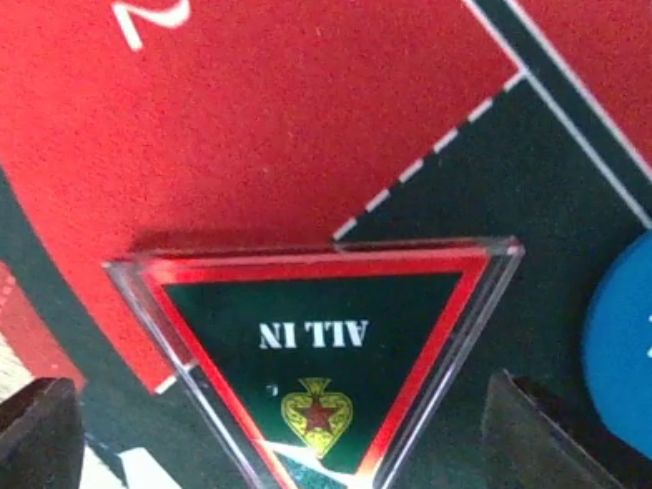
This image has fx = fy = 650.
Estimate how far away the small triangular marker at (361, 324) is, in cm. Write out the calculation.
Actual size ≈ 5.9 cm
Edge pixels: (212, 425), (490, 239)
Size in the image = √((490 − 212)² + (425 − 239)²) = 334 px
Depth = focal length × actual size / size in the image = 650 × 5.9 / 334 = 11.5 cm
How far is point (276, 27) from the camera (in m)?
0.113
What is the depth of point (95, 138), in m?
0.121
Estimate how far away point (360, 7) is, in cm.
11.0
